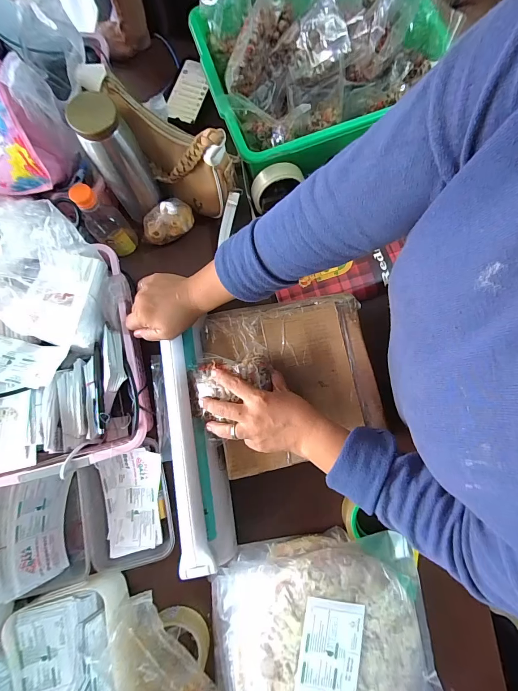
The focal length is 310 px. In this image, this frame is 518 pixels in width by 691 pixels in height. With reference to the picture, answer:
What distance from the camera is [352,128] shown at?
18.69 inches

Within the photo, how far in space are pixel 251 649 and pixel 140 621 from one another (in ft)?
0.528

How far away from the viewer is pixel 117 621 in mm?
425

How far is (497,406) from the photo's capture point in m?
0.195

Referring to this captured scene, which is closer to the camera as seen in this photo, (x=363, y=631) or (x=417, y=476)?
(x=417, y=476)

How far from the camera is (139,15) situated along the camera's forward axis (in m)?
0.617

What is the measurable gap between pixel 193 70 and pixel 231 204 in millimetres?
344

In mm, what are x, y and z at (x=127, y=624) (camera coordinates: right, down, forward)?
(-174, 371, 433)

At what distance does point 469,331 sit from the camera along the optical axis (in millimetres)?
211

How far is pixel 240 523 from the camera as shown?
49.5 centimetres

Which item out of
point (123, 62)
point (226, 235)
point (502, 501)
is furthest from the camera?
point (123, 62)

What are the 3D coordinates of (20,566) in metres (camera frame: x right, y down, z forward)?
(-0.317, 0.294, 0.442)

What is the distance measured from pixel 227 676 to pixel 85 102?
0.771m

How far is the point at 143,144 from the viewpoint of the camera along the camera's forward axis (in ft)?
1.690

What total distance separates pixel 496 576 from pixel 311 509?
0.288m

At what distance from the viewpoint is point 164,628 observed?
0.443 metres

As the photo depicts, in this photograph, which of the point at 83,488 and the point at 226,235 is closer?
the point at 83,488

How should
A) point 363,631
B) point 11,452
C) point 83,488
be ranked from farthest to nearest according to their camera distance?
1. point 83,488
2. point 11,452
3. point 363,631

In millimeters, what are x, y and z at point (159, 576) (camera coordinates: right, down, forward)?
(-151, 356, 497)

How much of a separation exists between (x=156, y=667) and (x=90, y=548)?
0.178m

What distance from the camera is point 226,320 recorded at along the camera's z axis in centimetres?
47.8

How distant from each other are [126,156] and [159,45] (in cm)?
42.5

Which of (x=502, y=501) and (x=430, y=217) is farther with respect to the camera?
(x=430, y=217)
